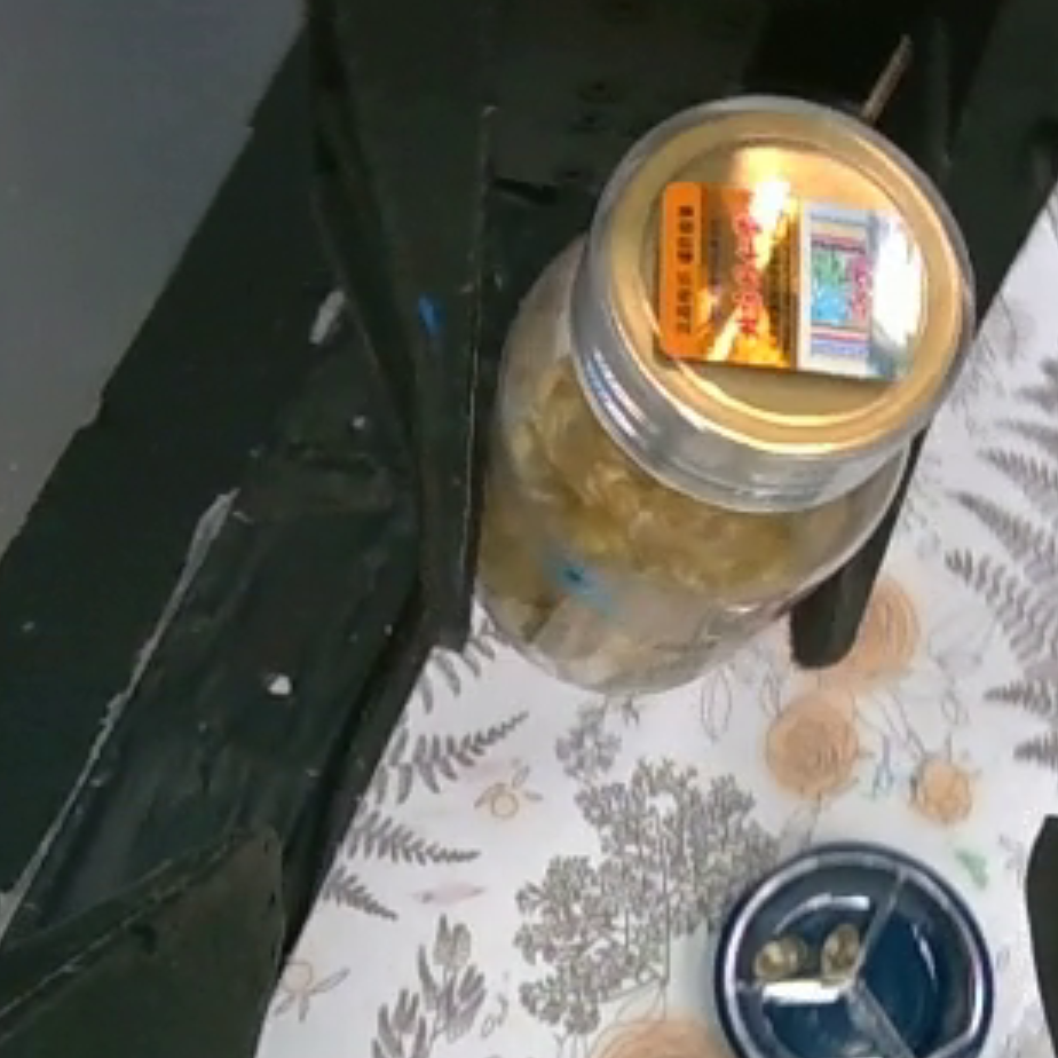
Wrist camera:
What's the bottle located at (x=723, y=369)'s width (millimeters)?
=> 46 mm.
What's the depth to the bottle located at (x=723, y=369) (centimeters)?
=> 12.9 cm.
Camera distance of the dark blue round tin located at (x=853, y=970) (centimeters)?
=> 36.4 cm.
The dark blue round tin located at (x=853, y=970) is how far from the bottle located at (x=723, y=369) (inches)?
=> 10.3 in.
